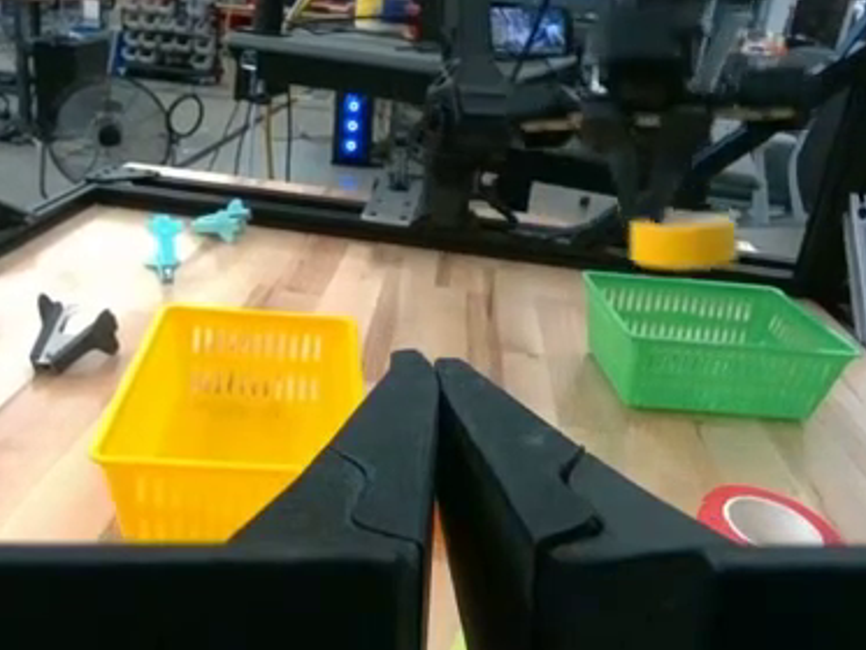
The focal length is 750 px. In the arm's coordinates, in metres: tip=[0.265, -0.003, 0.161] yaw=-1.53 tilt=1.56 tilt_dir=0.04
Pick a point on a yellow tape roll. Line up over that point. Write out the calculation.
Yellow tape roll: pixel (686, 242)
Spot straight below the gripper: below the image
Offset right in the image ≈ 0.188 m
Offset up in the image ≈ 0.323 m
Image right, in the arm's axes = (cos(yaw), sin(yaw)) = (cos(-1.53), sin(-1.53)) = (0.041, -0.999)
Image up, in the arm's axes = (-sin(yaw), cos(yaw)) = (0.999, 0.041)
Move = offset right × image right + offset up × image up = 0.188 × (0.041, -0.999) + 0.323 × (0.999, 0.041) = (0.330, -0.175) m
Target = tip + move = (0.265, -0.003) + (0.330, -0.175) = (0.595, -0.178) m
Length of the move = √(0.330² + (-0.175)²) = 0.374 m
Lined up already (within 0.02 m)? 0.374 ≥ 0.02, so no
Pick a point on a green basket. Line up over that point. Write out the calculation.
Green basket: pixel (711, 347)
Spot straight below the gripper: below the image
Offset right in the image ≈ 0.229 m
Offset up in the image ≈ 0.335 m
Image right, in the arm's axes = (cos(yaw), sin(yaw)) = (cos(-1.53), sin(-1.53)) = (0.041, -0.999)
Image up, in the arm's axes = (-sin(yaw), cos(yaw)) = (0.999, 0.041)
Move = offset right × image right + offset up × image up = 0.229 × (0.041, -0.999) + 0.335 × (0.999, 0.041) = (0.344, -0.215) m
Target = tip + move = (0.265, -0.003) + (0.344, -0.215) = (0.609, -0.218) m
Length of the move = √(0.344² + (-0.215)²) = 0.406 m
Lined up already (within 0.02 m)? 0.406 ≥ 0.02, so no
